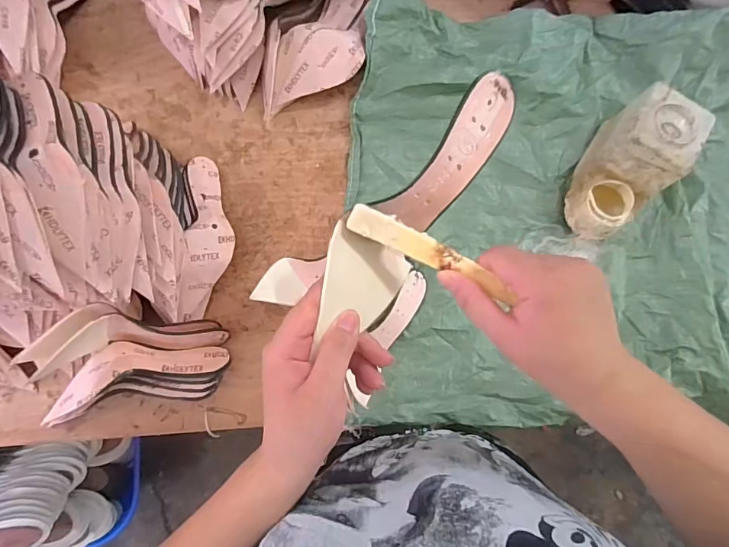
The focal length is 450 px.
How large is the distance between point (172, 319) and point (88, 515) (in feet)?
2.255

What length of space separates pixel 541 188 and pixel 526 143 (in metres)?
0.076

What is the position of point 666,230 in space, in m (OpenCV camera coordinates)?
(0.471, -0.067, 0.700)

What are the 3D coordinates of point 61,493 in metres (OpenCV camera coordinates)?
(-0.607, 0.440, 0.897)

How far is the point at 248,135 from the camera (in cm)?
71.0

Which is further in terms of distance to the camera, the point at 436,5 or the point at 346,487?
the point at 436,5

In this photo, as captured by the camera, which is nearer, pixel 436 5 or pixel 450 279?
pixel 450 279

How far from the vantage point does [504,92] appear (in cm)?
33.8

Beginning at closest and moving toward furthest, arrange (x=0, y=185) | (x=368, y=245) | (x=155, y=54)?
(x=368, y=245), (x=0, y=185), (x=155, y=54)

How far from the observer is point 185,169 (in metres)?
0.667

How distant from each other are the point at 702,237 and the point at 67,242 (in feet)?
2.904

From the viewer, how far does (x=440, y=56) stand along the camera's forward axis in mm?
721

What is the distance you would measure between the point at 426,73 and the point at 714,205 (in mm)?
508

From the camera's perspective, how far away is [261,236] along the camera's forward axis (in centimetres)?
68.9

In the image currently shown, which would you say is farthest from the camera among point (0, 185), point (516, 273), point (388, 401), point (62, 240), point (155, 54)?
point (155, 54)

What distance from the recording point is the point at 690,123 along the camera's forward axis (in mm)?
616

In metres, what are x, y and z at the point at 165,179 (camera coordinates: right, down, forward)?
(-0.279, -0.132, 0.627)

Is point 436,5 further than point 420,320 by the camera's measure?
Yes

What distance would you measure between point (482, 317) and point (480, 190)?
1.446 ft

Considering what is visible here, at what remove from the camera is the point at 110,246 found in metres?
0.519

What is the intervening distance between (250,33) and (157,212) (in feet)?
0.993

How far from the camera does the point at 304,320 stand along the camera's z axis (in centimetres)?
30.5

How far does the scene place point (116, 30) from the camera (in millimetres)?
719
